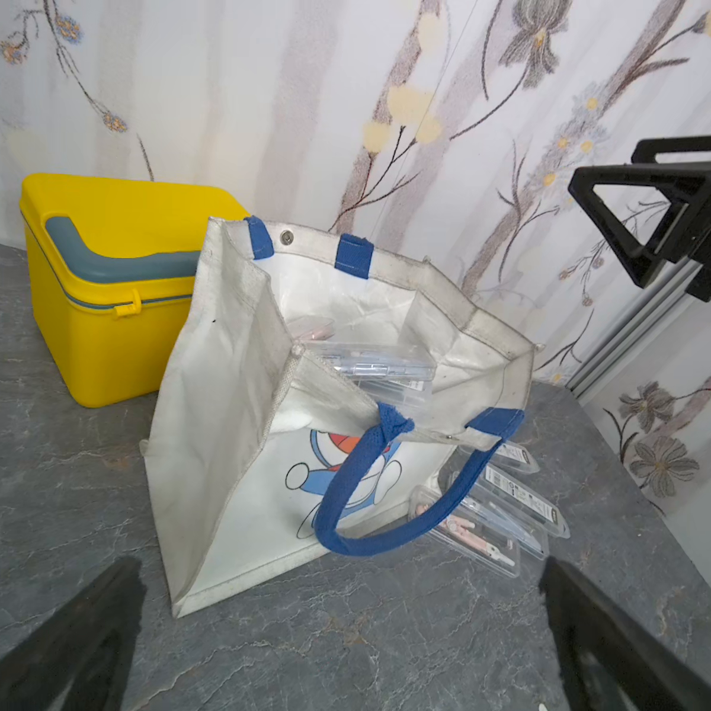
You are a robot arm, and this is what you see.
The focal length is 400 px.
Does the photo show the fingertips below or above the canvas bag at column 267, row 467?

below

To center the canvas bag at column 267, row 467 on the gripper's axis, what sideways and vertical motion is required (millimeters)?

left: 54; down: 114

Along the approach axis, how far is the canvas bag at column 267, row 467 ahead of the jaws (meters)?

0.161

